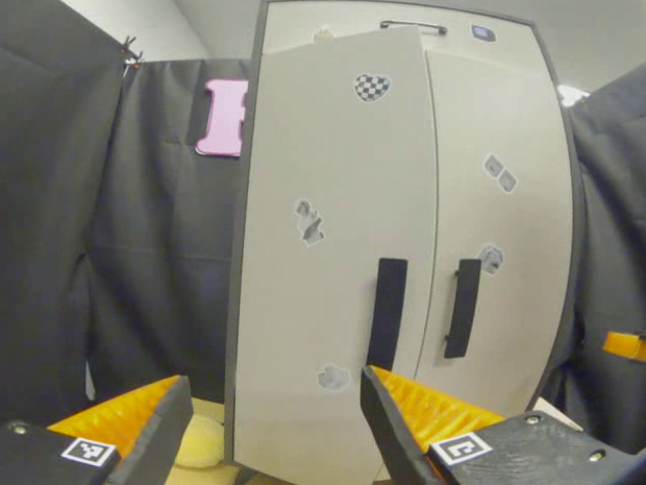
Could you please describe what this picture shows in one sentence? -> A gripper with orange-padded fingers is in front of a pale cabinet with black handles and several stickers, surrounded by dark fabric curtains.
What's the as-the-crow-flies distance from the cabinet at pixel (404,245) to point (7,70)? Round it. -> Approximately 111 cm.
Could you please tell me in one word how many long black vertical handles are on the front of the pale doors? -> Two
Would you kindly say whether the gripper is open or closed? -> It is open
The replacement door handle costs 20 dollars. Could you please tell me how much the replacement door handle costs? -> 20 dollars
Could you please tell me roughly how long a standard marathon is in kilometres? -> About 42 kilometres
